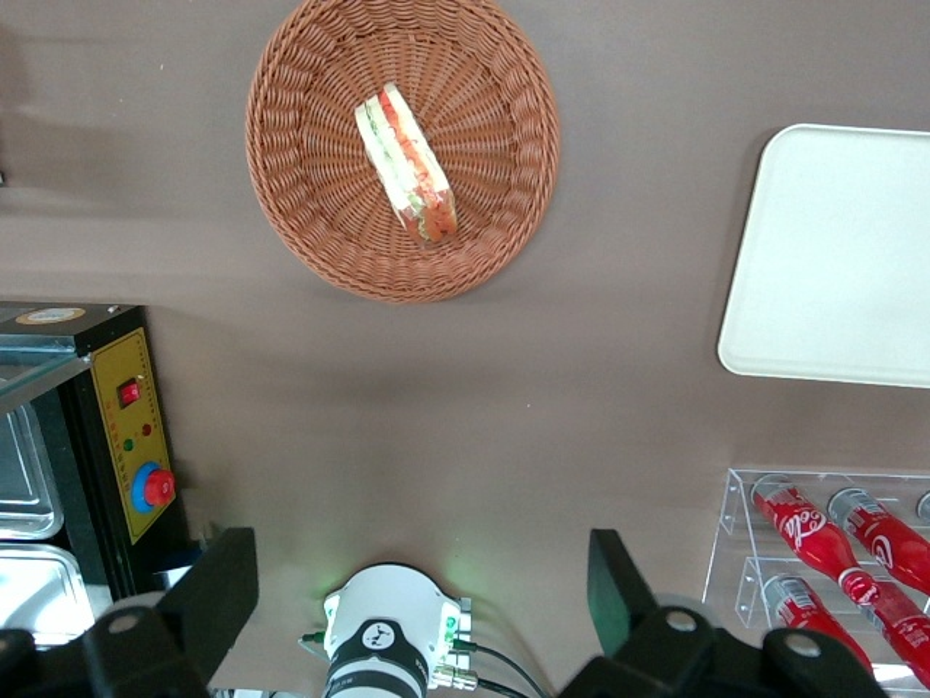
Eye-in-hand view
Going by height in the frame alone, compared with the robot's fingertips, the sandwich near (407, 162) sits higher.
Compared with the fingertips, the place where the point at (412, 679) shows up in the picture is lower.
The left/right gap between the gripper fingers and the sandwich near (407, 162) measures 3.9 cm to the left.
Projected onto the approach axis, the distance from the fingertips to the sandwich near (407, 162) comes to 35.5 cm.
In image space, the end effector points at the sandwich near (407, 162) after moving up.
